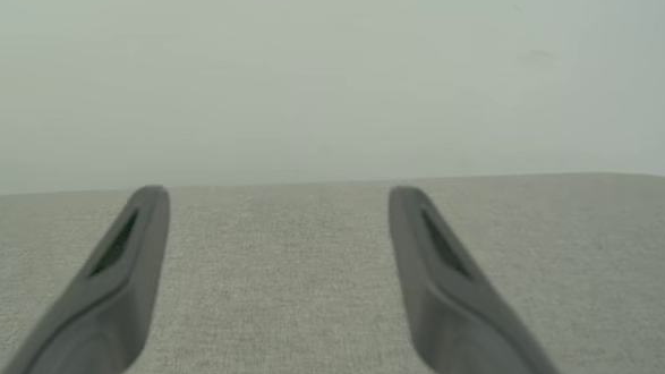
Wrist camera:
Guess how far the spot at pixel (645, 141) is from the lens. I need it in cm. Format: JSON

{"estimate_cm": 68.5}

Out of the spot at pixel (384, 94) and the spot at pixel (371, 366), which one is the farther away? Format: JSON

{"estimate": "spot at pixel (384, 94)"}

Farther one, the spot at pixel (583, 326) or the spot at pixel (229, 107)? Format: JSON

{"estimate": "spot at pixel (229, 107)"}

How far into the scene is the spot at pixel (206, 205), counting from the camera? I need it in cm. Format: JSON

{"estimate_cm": 46.8}

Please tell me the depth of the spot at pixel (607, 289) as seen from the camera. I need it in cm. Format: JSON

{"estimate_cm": 35.8}

